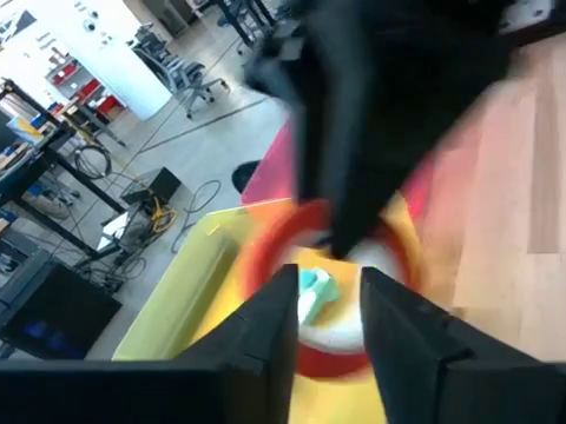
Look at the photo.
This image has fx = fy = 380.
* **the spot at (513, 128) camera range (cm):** 31.2
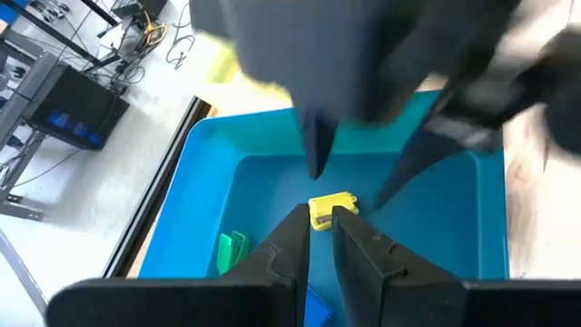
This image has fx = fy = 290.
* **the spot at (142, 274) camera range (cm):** 25.3
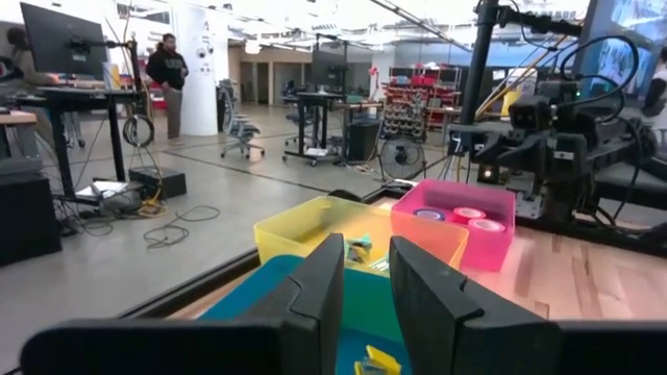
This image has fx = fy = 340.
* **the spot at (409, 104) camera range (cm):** 487.6
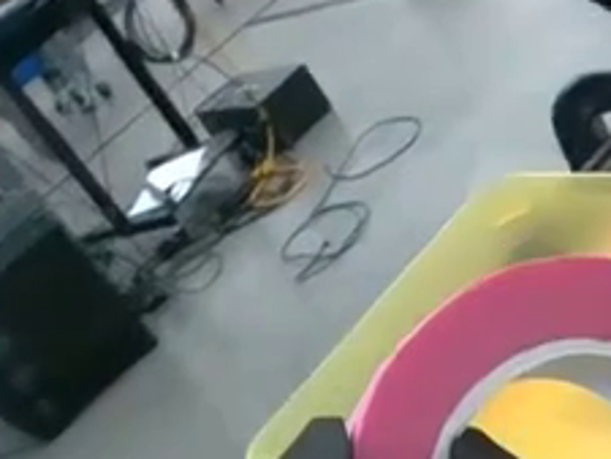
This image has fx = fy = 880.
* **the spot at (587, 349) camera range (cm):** 10.5
